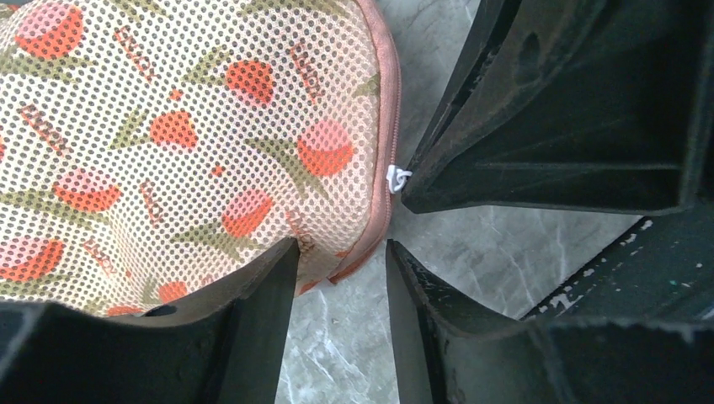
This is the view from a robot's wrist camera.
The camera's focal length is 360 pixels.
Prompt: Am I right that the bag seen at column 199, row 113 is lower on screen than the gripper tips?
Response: No.

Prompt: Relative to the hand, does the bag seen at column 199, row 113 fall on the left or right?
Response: That's left.

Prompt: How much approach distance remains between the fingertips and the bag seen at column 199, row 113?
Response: 1.6 inches ahead.

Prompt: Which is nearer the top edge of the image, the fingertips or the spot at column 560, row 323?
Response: The fingertips are nearer the top of the image than the spot at column 560, row 323.

